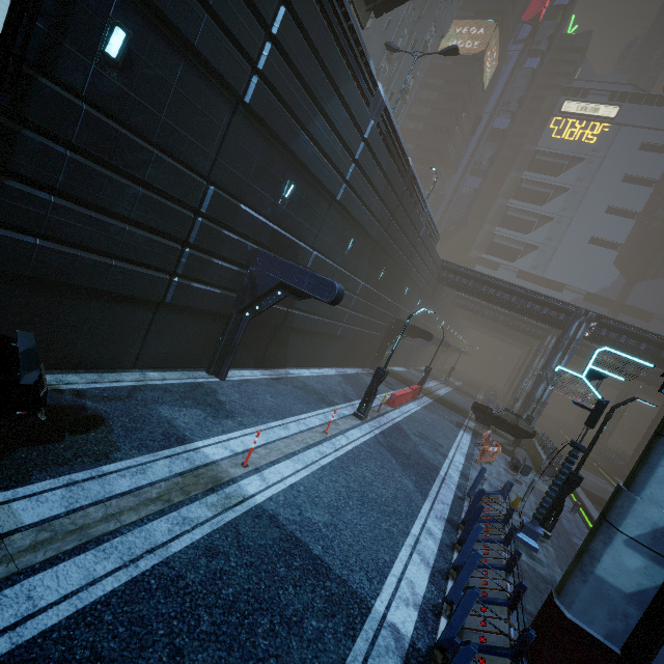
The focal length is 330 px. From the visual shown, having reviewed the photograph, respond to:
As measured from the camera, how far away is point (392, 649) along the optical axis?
5.16 meters

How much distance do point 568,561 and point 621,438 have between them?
295ft

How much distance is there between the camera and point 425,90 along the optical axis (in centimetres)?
6034

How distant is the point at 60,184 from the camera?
6.61 m

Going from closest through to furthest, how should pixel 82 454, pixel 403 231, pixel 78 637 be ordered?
pixel 78 637 < pixel 82 454 < pixel 403 231

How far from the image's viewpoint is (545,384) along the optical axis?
3088cm

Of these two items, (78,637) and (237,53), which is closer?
(78,637)

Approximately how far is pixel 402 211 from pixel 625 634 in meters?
19.3

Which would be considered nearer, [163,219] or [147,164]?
[147,164]

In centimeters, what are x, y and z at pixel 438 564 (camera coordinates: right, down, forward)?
(244, 534, 761)

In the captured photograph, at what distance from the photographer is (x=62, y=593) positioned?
158 inches

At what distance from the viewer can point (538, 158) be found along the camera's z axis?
6694 cm

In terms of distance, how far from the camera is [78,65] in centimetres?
625

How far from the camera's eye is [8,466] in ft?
17.3

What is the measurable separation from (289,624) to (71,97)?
385 inches

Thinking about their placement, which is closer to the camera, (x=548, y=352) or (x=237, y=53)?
(x=237, y=53)

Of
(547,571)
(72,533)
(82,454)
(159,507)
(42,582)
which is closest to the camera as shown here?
(42,582)

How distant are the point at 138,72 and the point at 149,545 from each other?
9.07 m

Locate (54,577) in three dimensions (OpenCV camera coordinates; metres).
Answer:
(-3.46, 3.06, 4.14)

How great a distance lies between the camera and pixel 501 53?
207ft

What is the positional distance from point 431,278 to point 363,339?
1232cm

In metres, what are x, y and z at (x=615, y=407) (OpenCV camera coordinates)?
(9.36, 2.48, 10.95)

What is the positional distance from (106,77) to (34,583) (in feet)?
28.2
